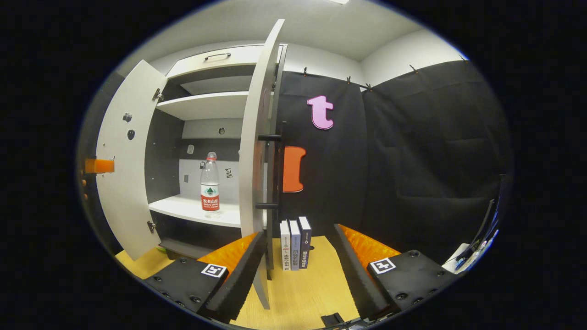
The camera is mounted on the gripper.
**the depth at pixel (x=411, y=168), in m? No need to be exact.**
0.68 meters

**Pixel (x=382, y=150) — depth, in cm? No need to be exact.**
88 centimeters

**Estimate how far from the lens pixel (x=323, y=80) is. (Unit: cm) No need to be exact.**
96 centimeters

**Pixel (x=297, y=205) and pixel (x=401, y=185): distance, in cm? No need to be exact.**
69 centimeters

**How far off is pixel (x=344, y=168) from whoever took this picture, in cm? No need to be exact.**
95 centimeters

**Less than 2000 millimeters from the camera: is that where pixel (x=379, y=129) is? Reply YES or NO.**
YES

